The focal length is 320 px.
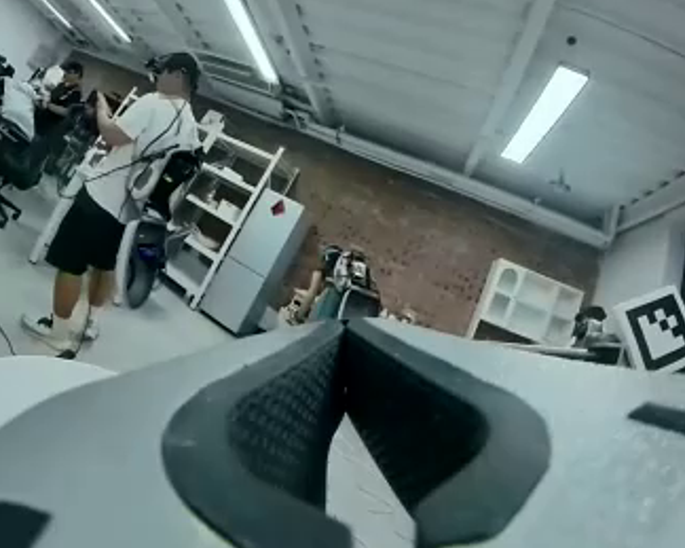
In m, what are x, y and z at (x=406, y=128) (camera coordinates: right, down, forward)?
(0.796, -1.712, 3.505)

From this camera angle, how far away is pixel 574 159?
2619mm

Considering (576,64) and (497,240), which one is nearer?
(576,64)

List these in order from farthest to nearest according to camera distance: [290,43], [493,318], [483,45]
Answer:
1. [493,318]
2. [290,43]
3. [483,45]

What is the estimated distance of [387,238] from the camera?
150.96 inches

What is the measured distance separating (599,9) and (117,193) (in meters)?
2.807

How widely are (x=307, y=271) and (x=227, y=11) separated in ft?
10.413

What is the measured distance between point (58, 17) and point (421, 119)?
20.630ft

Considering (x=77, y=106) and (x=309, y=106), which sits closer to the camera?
(x=77, y=106)

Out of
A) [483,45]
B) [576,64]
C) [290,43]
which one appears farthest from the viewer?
[290,43]

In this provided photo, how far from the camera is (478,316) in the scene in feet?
11.100

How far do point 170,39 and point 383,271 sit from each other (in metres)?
4.515

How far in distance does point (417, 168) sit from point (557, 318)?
2.305 meters

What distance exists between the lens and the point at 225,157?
4120 millimetres

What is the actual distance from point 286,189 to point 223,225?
0.931 metres

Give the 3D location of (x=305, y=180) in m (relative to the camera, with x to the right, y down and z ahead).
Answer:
(-0.488, -1.192, 4.030)

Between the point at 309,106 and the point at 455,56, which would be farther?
the point at 309,106

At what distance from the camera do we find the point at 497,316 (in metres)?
3.346

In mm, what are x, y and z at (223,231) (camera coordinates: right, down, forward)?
(-1496, -476, 3884)

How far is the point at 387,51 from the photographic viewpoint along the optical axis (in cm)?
230.5

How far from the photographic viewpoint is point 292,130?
4.126 metres

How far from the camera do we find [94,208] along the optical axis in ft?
4.152

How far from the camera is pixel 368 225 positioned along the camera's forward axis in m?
3.878
